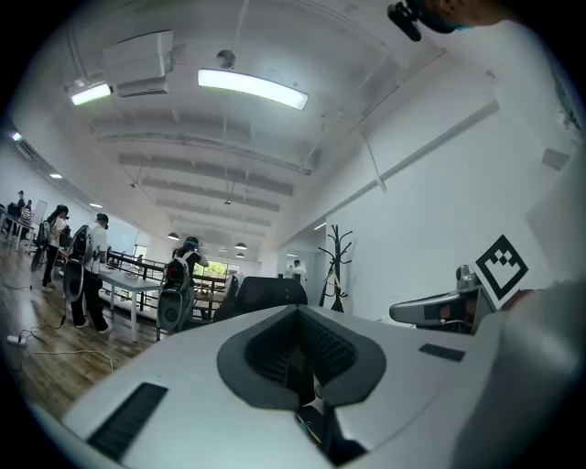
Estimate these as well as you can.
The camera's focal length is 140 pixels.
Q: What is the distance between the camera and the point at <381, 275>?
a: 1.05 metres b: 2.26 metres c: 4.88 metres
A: a: 1.05 metres
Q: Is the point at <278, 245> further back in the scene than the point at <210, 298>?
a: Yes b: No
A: a: Yes
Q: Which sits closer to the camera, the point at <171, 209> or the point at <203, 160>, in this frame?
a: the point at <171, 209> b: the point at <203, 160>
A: b: the point at <203, 160>
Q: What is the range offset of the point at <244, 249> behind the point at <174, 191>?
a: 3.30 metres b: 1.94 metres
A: b: 1.94 metres
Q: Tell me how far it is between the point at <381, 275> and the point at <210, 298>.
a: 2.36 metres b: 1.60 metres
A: a: 2.36 metres
